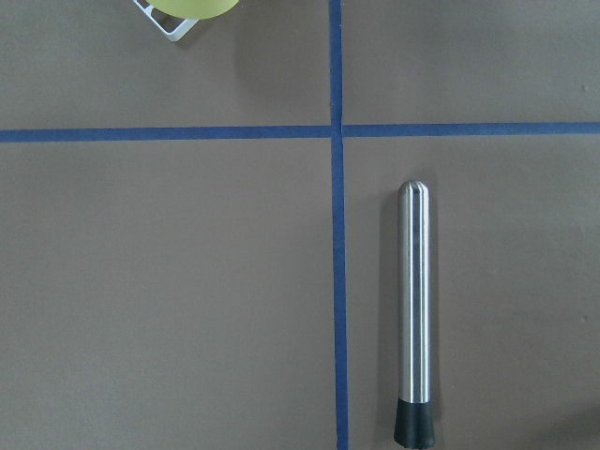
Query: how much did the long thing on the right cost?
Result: can't tell from the photo
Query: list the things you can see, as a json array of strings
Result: ["silver rod with a black end", "yellowish rounded object", "white object with openings", "grey surface", "blue lines"]
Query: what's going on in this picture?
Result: a shiny metal rod with a black end lies on a grey surface marked with crossing blue lines, with a yellowish rounded thing and a white piece partly visible at the top edge.
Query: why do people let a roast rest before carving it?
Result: resting helps the meat hold on to its juices when it's cut.
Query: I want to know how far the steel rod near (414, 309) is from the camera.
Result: 0.341 m
